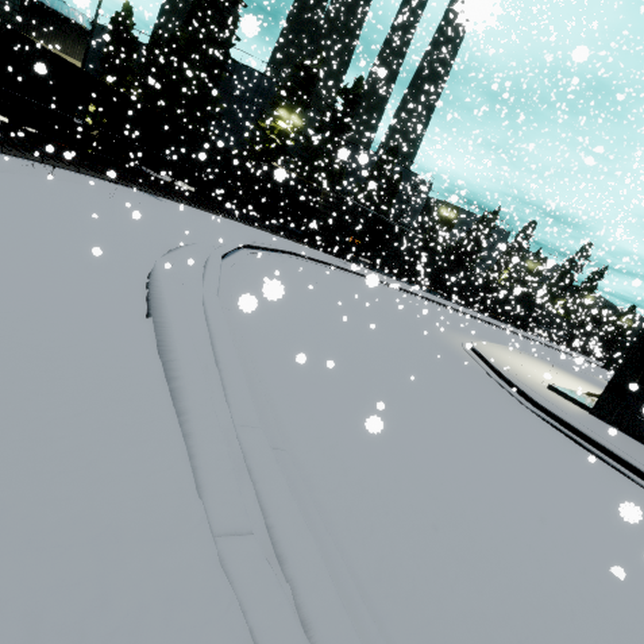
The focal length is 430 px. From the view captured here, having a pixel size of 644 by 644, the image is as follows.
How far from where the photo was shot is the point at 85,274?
6931 mm

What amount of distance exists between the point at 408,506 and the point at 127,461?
318cm

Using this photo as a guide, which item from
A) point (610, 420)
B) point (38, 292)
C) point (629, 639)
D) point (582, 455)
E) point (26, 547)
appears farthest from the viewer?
point (610, 420)

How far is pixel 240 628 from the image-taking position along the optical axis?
2456mm

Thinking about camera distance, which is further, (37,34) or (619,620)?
(37,34)

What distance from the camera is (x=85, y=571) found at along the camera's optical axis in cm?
240

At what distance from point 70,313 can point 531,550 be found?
20.9ft

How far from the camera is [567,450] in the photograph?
10.5 metres

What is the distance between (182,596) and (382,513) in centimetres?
264

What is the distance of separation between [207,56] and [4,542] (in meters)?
45.6

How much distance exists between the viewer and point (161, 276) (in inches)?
337

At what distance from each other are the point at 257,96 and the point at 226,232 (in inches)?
1238

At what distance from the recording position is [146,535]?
110 inches

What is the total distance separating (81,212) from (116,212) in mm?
2198

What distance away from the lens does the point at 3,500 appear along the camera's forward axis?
2.60 m

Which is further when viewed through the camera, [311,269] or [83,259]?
[311,269]

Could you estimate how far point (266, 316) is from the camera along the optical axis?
33.8 feet

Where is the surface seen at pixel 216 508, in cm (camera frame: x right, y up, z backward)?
(-79, -140, -323)

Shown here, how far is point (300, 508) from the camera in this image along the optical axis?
4013mm

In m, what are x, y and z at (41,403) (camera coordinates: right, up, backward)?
(-2.33, -0.67, -3.58)

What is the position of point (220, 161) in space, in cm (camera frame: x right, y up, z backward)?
(-772, 1224, -3327)

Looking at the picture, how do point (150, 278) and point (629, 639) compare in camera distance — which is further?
point (150, 278)

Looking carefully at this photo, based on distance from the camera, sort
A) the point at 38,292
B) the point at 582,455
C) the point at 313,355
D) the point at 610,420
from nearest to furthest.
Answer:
the point at 38,292 < the point at 313,355 < the point at 582,455 < the point at 610,420
